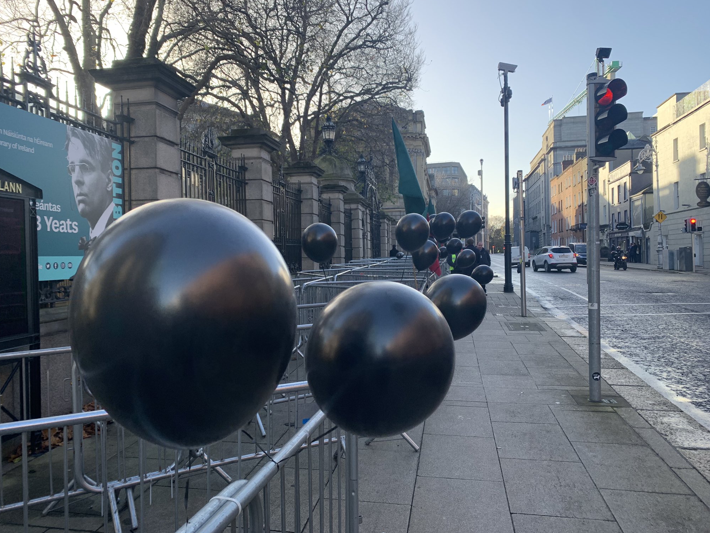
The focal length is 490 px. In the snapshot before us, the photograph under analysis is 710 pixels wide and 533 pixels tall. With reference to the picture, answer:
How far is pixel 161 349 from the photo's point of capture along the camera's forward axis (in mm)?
1089

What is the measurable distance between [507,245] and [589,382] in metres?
12.7

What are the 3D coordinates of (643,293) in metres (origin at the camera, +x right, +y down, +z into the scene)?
(10.15, 0.94, 17.37)

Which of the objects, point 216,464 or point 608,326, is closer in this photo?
point 216,464

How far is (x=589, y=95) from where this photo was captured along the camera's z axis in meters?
5.62

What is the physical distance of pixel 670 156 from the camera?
3576 cm

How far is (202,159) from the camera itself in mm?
7876

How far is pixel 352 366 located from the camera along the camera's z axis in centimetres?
165

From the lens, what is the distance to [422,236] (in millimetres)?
6463

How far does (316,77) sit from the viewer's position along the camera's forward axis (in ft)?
59.4

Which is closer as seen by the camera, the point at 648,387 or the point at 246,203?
the point at 648,387

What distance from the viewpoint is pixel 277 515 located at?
10.6 ft

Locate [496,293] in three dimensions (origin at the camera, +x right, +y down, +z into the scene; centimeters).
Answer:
(533, 102, 1861)

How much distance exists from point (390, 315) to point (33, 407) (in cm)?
391

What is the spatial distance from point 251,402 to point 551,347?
8.10 metres

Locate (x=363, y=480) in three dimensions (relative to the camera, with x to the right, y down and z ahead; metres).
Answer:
(0.06, 1.61, 3.71)

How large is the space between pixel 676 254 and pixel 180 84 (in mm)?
33970

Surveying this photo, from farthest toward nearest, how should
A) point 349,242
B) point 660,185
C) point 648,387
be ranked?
point 660,185 > point 349,242 > point 648,387

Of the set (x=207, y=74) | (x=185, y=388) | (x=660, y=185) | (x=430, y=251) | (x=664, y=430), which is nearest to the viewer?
(x=185, y=388)

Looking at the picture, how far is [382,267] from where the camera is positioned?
1050 centimetres

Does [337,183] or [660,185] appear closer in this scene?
[337,183]

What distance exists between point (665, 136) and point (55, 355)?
42.1m

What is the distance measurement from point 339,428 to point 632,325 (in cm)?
1024
